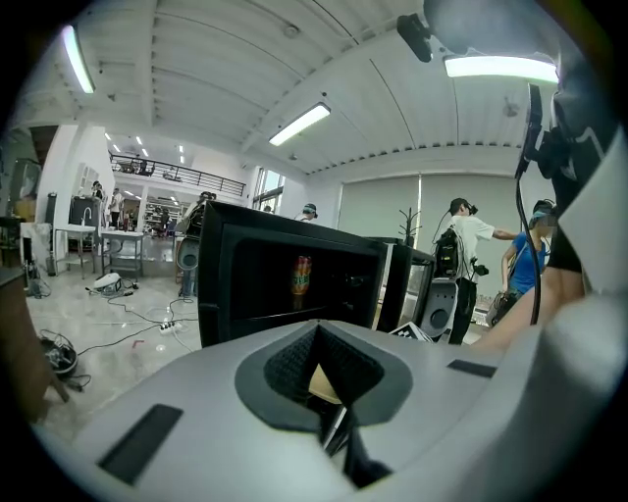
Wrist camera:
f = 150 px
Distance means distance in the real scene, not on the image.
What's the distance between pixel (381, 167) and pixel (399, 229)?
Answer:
about 1.27 m
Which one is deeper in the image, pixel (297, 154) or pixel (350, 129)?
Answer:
pixel (297, 154)
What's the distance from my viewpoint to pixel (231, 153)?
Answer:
about 2.49 m
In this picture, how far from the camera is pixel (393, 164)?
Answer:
about 2.34 m
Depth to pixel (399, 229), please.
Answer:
about 2.49 m
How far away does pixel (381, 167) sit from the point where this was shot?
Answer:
about 2.52 m
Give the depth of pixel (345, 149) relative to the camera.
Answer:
about 2.47 m
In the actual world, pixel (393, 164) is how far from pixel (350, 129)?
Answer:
about 1.04 m
